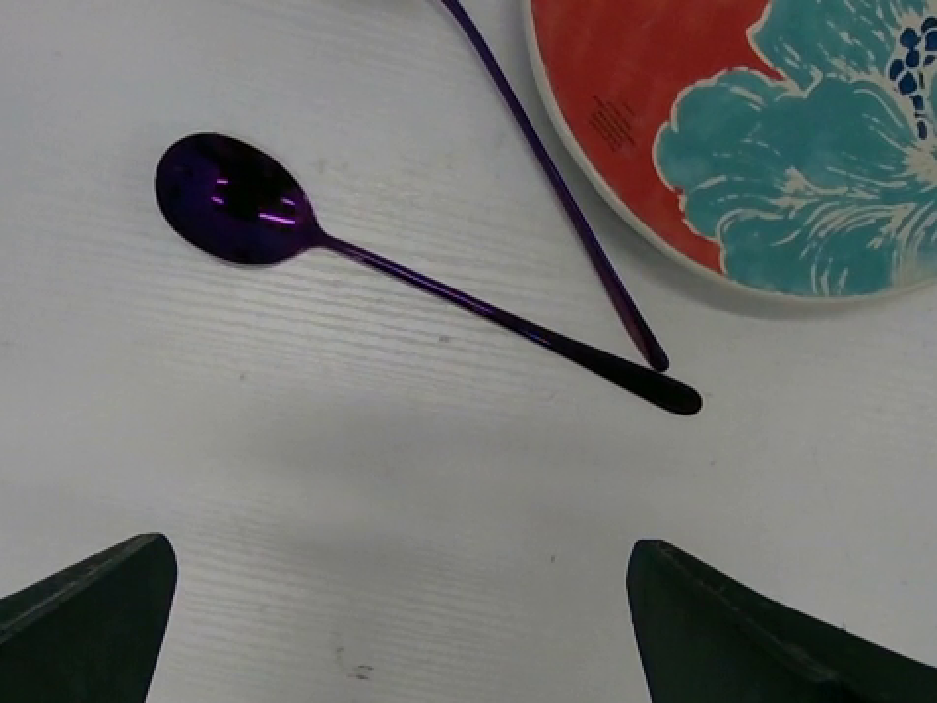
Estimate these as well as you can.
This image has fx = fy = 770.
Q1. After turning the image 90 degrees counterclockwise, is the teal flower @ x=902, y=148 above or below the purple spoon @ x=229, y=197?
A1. Above.

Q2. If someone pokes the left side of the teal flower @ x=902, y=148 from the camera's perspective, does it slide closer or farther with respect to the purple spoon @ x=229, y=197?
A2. Farther.

